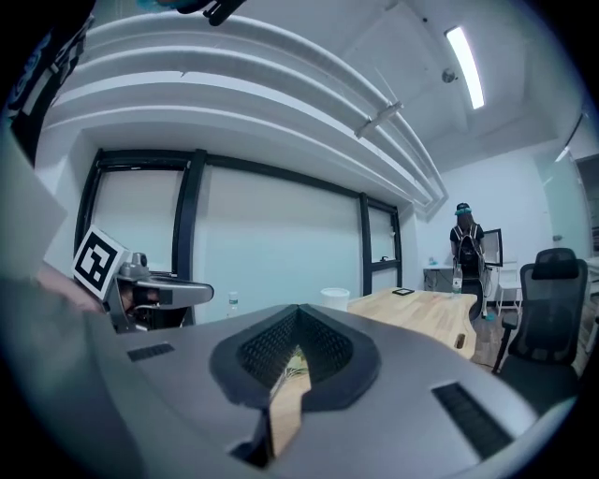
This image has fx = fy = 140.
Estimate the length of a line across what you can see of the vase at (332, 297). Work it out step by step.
Actual span ~ 7.1 cm
Endpoints: (321, 295), (348, 300)
Apparent span = sqrt((348 - 321)**2 + (300 - 295)**2) = 27 px
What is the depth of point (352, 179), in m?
1.287
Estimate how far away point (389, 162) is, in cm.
133.1
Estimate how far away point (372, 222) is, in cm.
176.5
